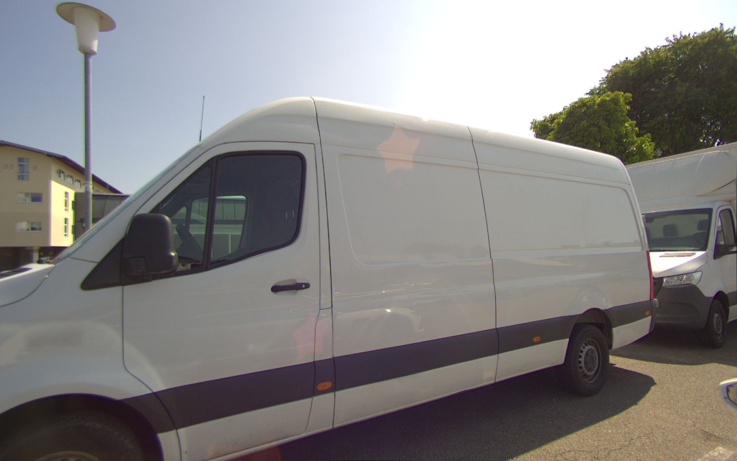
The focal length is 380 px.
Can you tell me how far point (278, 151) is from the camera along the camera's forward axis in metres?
2.46

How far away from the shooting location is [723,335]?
631 centimetres

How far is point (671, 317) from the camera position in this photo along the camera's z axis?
547 cm

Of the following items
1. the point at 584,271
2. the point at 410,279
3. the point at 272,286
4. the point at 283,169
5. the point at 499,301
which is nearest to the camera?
the point at 272,286

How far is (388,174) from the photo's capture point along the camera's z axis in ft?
9.41

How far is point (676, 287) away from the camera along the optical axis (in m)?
5.55

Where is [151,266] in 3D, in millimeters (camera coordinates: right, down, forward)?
(-1082, 156, 1858)

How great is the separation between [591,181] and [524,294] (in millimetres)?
1851

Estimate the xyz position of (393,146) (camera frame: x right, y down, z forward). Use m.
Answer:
(0.18, -0.65, 2.98)

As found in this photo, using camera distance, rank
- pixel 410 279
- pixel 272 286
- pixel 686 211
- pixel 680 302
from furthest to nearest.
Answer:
pixel 686 211
pixel 680 302
pixel 410 279
pixel 272 286

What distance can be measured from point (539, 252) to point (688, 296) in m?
3.57

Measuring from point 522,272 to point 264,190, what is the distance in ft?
7.85

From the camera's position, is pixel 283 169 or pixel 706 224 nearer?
pixel 283 169

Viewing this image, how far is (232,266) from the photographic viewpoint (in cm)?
215

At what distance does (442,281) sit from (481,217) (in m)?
0.74

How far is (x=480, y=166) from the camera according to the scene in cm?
343

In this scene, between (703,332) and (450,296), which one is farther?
(703,332)

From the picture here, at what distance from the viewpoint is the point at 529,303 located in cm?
343

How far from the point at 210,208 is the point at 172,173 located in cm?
28

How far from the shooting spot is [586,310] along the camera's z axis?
3.84 m

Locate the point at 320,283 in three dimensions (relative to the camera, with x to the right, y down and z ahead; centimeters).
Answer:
(-33, 31, 244)

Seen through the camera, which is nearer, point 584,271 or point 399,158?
point 399,158

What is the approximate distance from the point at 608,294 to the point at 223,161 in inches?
161
